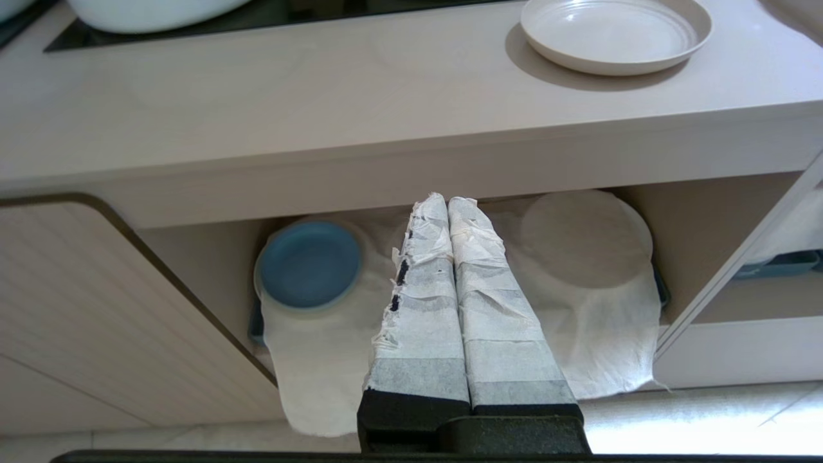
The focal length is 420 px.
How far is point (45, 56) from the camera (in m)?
0.583
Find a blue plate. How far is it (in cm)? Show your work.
Pixel: (310, 258)
Edge pixels: (259, 271), (361, 259)
Apparent size = sqrt((361 - 259)**2 + (271 - 259)**2) = 103 px
Physical size ~ 19.8 cm
Depth = focal length * physical size / apparent size = 420 * 19.8 / 103 = 80.7 cm
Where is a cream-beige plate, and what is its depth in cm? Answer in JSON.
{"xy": [609, 37], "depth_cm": 48.9}
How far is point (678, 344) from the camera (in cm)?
83.3
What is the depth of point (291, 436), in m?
1.090
